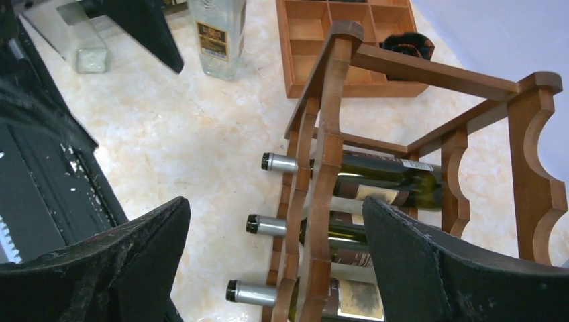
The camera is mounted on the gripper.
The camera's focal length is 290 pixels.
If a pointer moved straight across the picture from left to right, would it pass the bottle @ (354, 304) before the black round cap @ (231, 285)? No.
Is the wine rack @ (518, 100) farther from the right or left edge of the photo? Left.
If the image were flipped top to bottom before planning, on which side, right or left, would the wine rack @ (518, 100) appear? Right.
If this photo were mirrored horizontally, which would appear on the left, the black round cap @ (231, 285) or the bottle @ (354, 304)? The bottle.
